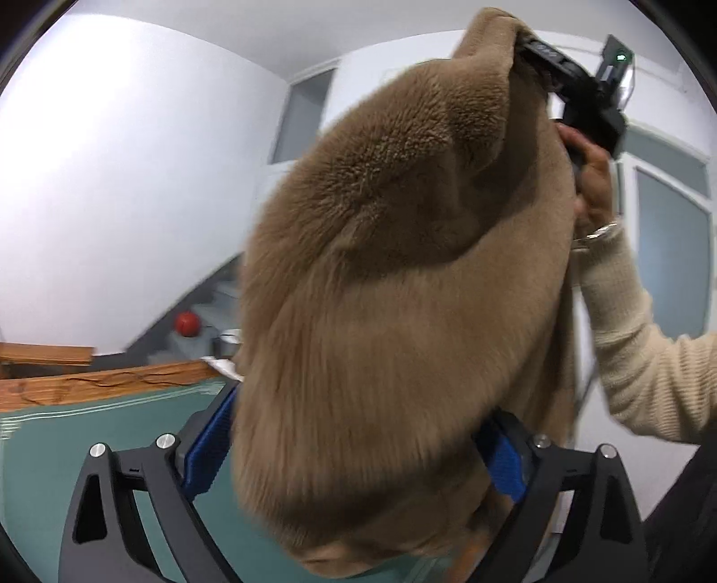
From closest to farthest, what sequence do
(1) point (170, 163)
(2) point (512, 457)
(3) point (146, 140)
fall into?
(2) point (512, 457), (3) point (146, 140), (1) point (170, 163)

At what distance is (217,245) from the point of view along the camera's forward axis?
2128mm

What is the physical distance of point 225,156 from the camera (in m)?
1.91

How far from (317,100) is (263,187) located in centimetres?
95.1

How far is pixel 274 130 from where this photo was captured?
2208 mm

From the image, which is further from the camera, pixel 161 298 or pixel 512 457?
pixel 161 298

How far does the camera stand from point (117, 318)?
1.47 m

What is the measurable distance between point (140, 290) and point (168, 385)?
4.812 ft

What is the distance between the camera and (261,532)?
0.31 metres

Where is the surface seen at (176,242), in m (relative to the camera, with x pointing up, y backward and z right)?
(0.494, -1.788, -1.390)

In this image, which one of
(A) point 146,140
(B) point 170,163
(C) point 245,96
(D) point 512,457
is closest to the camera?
(D) point 512,457

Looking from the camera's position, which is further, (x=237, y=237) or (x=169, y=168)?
(x=237, y=237)

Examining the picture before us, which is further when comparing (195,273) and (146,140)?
(195,273)

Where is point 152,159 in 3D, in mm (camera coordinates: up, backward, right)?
(1068, -1394, -1474)

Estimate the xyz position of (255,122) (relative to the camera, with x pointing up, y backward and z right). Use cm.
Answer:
(170.1, -201.4, -91.5)

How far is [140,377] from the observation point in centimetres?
62.9

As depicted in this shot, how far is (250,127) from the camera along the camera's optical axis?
1.99 metres

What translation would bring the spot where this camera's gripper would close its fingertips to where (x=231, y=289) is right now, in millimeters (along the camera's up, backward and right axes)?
(177, -2060, -1048)

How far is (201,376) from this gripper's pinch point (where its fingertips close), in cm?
81.6

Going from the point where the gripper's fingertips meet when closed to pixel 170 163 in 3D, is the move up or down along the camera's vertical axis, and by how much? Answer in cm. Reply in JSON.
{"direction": "up", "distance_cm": 111.0}

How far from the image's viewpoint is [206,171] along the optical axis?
1.82 metres

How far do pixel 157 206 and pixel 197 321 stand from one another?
964mm

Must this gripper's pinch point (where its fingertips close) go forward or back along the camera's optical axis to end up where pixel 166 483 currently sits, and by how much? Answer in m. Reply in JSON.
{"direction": "back", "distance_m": 0.080}

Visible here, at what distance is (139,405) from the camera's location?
512 millimetres

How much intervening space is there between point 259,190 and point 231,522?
252.3 cm

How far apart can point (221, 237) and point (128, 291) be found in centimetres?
93.2

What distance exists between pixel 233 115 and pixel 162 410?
2379mm
